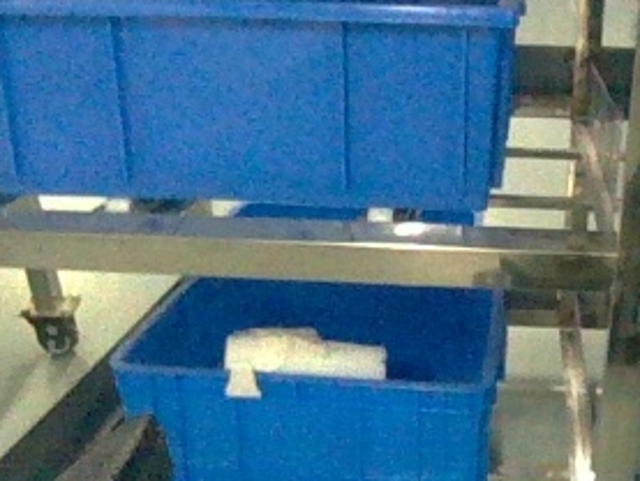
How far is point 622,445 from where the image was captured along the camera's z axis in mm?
825

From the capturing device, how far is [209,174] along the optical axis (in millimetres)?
838

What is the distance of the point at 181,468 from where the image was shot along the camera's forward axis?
1104 millimetres

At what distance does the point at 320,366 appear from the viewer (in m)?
1.037

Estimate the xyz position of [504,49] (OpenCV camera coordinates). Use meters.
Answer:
(0.153, -0.160, 0.765)

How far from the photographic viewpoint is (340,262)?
780 mm

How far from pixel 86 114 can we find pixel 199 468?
45.2cm

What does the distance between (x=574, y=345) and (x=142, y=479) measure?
1461 millimetres

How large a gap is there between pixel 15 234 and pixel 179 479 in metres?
0.399

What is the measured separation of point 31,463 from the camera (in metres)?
1.181

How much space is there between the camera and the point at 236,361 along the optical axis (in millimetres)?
1046

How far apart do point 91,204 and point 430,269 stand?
328 millimetres

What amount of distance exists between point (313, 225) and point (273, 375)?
11.11 inches

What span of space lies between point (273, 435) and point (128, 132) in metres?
0.395

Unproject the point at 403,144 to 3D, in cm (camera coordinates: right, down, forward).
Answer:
(7.0, -8.1, 78.3)

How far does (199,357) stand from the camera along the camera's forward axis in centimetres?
126.6

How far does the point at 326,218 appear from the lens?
88.8 centimetres

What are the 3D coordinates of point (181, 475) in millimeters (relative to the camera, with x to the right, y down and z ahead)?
(-154, 269, 1108)
